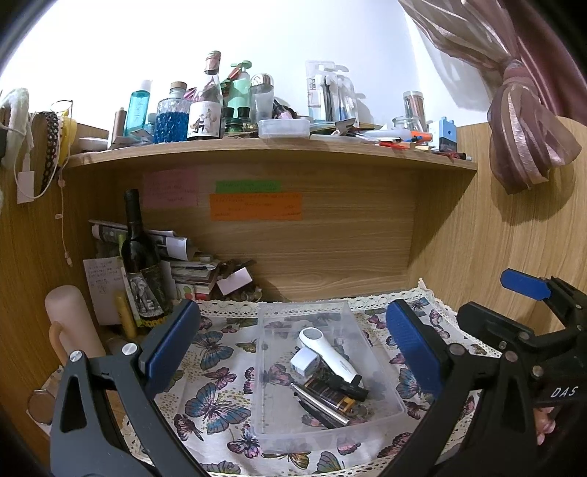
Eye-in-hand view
(1) Let me know the depth of the surface at <187, 199>. I need it in mm. Don't use digits.
Solution: four hundred seventy millimetres
(2) Tell which is farther away: the surface at <459, 140> or the surface at <304, 101>.
Solution: the surface at <304, 101>
(3) is the surface at <185, 111> more distant from the lens than the surface at <414, 94>
True or false?
Solution: false
